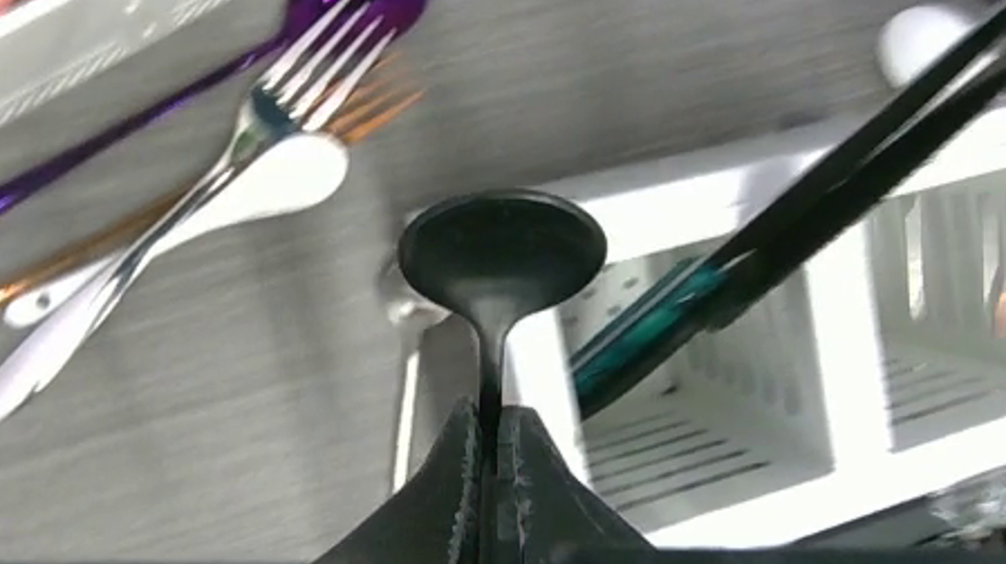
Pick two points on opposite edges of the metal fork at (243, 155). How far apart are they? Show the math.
Actual span ~ 18.6 cm
Edge pixels: (12, 412), (372, 13)
Span in the image = sqrt((372 - 12)**2 + (412 - 13)**2) = 537 px
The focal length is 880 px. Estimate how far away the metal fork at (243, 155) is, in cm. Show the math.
Distance from the camera = focal length * actual span / span in the image = 880 * 18.6 / 537 = 30.5 cm
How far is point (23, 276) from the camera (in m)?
0.300
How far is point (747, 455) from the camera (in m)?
0.271
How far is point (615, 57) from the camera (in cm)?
35.0
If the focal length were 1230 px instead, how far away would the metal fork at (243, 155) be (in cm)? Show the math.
Distance from the camera = focal length * actual span / span in the image = 1230 * 18.6 / 537 = 42.6 cm
